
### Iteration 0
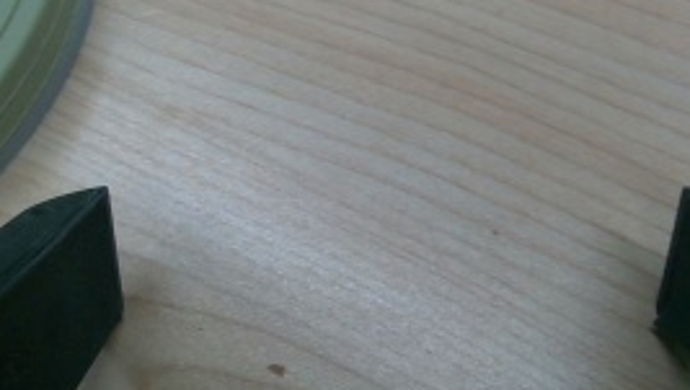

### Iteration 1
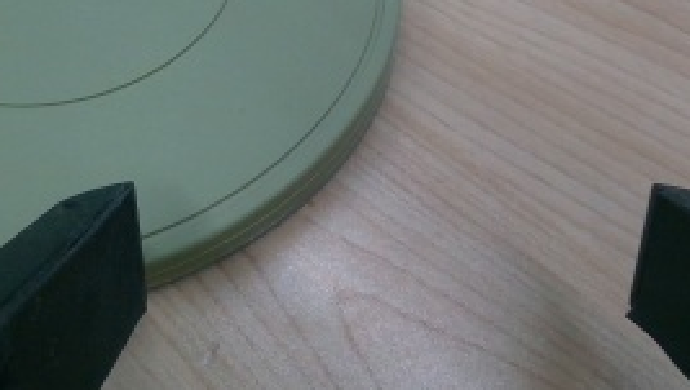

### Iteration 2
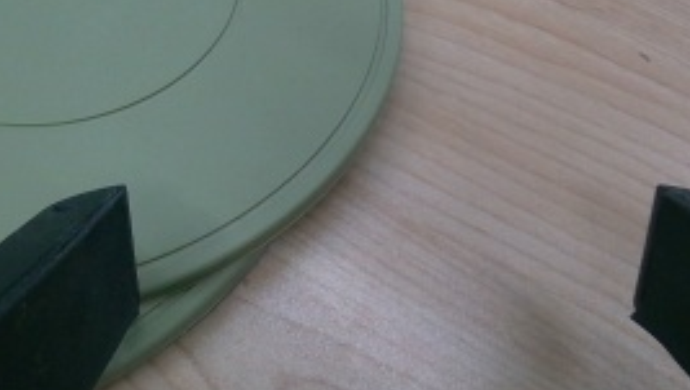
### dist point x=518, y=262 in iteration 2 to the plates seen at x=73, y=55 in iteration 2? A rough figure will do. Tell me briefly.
roughly 11 centimetres

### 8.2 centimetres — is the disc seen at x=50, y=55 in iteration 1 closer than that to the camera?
No.

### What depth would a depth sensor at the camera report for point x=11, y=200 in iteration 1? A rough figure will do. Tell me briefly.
Around 11 centimetres.

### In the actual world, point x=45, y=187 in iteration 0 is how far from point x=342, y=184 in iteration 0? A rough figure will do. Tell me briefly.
Approximately 6 centimetres.

